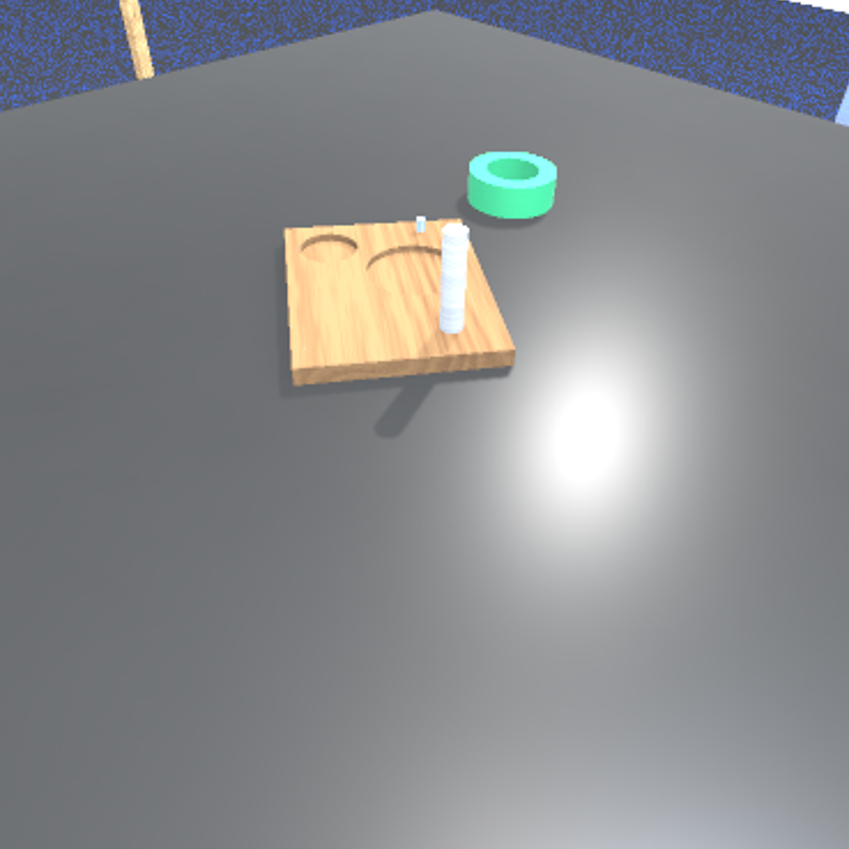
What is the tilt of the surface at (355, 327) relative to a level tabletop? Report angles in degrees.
0

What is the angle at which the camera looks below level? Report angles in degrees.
43

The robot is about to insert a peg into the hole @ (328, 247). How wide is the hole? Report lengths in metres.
0.030

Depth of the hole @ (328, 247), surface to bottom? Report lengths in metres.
0.004

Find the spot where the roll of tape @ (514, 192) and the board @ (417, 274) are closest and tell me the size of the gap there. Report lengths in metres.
0.030

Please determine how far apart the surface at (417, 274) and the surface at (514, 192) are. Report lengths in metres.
0.093

